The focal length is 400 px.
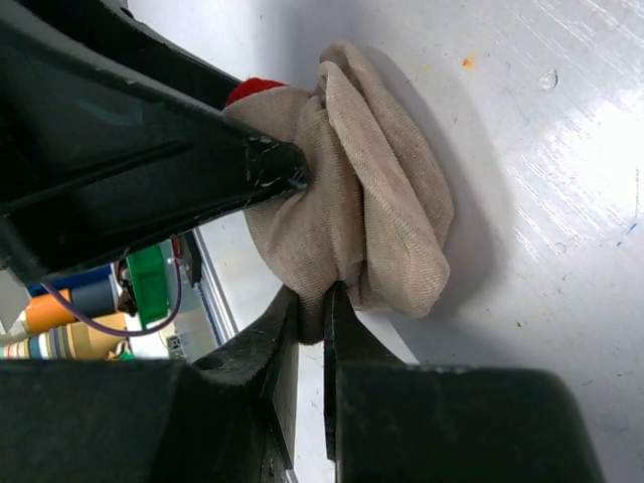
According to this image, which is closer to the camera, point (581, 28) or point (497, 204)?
point (581, 28)

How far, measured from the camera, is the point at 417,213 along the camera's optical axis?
0.101m

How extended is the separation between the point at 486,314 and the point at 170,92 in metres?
0.103

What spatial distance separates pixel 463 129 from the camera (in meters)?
0.097

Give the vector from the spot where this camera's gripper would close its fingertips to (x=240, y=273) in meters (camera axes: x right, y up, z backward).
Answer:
(-0.064, -0.008, -0.157)

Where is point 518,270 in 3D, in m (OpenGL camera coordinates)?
(0.044, -0.007, -0.092)

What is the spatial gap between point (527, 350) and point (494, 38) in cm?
7.2

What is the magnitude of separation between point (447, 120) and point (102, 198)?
9.8cm

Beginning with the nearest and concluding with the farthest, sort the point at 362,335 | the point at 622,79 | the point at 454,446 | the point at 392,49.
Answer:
1. the point at 454,446
2. the point at 622,79
3. the point at 362,335
4. the point at 392,49

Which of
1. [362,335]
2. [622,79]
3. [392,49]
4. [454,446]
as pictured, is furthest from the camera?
[392,49]

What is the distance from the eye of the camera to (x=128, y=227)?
0.383ft

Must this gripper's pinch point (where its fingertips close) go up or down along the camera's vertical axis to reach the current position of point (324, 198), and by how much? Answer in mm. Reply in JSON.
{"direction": "up", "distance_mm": 30}

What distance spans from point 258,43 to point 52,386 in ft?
0.613

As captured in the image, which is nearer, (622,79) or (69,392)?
(69,392)

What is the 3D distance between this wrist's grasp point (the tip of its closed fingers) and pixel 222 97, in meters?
0.081

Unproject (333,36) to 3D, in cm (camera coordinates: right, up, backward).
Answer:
(0.1, 6.9, -13.4)

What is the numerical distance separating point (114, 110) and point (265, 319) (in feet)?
0.219

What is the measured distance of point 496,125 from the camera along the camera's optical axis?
0.089 meters

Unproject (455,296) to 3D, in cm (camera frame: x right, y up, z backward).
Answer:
(3.6, -1.6, -11.2)

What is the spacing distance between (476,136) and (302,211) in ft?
0.176

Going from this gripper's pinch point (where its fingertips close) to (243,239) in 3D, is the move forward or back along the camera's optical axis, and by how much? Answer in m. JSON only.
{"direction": "forward", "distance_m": 0.134}

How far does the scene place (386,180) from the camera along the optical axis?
10.3 cm

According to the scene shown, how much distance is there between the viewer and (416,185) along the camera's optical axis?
10.7 cm

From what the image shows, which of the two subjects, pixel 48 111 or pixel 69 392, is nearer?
pixel 69 392

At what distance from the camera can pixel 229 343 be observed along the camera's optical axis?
86 mm

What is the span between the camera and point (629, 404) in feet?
0.254

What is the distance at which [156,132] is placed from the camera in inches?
4.16
